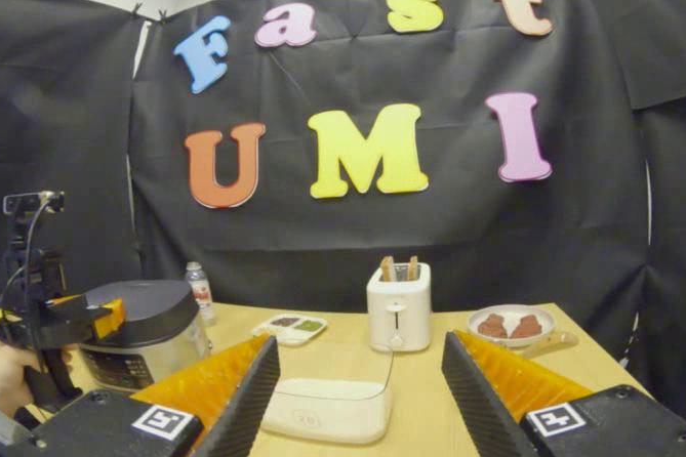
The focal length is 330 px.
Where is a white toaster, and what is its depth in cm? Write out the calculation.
Pixel: (399, 307)
Edges: (367, 307), (431, 307)
Span in pixels = 431 − 367 = 64 px
Actual span ≈ 12.8 cm
Distance from the camera = focal length × actual span / span in pixels = 330 × 12.8 / 64 = 66.0 cm
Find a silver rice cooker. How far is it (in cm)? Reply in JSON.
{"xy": [158, 343], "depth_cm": 38.6}
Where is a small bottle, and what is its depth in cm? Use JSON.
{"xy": [199, 282], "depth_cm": 78.5}
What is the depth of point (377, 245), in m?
0.960
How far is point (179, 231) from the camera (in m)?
1.056
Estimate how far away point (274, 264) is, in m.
1.009
